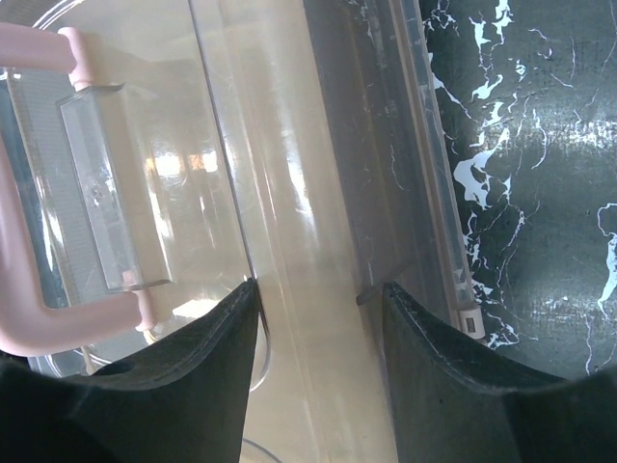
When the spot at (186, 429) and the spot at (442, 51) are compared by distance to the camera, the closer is the spot at (186, 429).
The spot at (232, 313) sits 10.9 cm from the camera.
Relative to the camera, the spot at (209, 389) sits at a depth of 8.2 cm.
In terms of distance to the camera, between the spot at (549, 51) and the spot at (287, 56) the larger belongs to the spot at (549, 51).
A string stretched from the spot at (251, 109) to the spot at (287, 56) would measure 2.0 cm.
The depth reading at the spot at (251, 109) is 13.8 cm.
